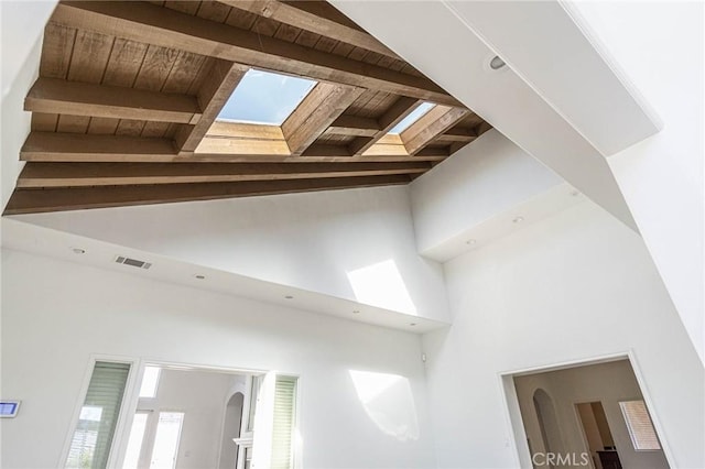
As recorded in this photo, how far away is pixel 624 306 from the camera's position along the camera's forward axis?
4695mm

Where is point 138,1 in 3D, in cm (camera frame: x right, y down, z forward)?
(-114, -124, 204)

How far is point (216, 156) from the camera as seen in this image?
3.46 metres

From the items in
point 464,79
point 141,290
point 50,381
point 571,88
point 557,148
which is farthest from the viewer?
point 141,290

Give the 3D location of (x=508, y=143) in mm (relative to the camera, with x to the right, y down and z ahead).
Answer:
(2283, -1331, 5621)

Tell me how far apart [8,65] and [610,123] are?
215 cm

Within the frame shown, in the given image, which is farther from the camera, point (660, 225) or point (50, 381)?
point (50, 381)

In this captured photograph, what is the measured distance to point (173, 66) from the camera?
252 centimetres

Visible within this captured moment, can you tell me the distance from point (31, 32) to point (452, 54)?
148 cm

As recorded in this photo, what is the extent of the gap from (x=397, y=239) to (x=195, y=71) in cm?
443

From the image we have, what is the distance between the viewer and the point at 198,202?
461cm

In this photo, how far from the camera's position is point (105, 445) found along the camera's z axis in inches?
155

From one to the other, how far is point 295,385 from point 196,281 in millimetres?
1993

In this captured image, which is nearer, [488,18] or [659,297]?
[488,18]

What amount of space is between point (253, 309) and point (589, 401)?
713 centimetres

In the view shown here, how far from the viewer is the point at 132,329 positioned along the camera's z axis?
4363 mm

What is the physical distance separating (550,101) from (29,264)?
486 cm

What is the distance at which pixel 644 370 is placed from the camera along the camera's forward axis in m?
4.36

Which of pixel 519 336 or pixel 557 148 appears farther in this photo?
pixel 519 336

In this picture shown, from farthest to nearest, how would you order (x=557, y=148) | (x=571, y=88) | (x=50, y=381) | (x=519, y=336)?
(x=519, y=336) → (x=50, y=381) → (x=557, y=148) → (x=571, y=88)

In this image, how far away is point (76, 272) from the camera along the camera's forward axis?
4.21 metres

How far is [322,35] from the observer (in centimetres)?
258

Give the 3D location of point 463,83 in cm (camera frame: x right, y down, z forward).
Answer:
(53, -72, 182)
